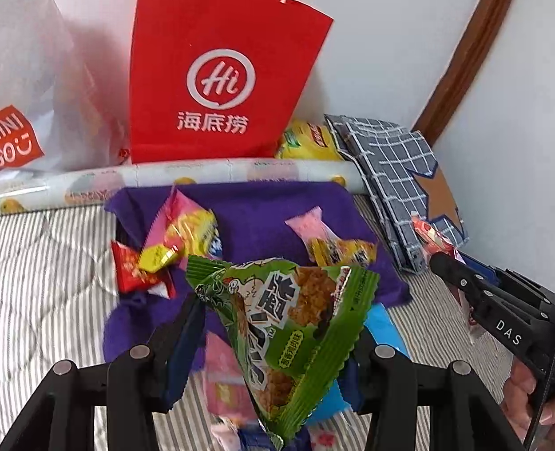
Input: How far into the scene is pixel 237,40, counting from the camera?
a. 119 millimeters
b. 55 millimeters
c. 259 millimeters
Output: c.
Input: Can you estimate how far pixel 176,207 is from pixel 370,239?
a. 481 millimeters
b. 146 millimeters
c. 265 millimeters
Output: c.
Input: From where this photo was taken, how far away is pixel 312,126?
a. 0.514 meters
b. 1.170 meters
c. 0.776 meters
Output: a.
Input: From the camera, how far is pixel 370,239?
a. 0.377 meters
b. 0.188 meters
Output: a.
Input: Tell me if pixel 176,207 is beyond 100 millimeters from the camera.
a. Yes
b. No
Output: a.
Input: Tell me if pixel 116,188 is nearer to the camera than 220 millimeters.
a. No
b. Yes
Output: a.
